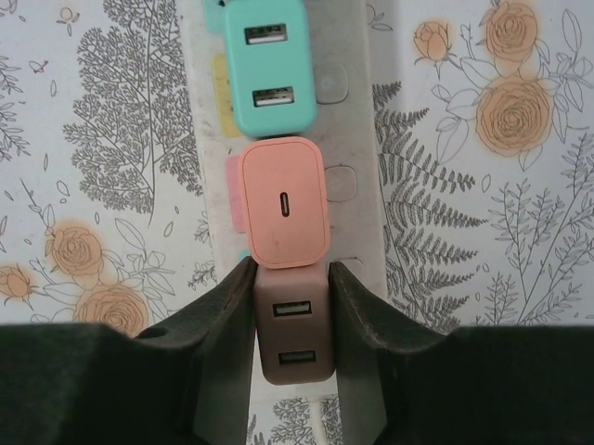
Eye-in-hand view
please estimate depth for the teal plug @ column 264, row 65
11 cm

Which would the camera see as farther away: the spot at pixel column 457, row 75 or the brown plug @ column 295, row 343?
The spot at pixel column 457, row 75

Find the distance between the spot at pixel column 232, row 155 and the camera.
15 cm

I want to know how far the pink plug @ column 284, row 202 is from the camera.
12 cm

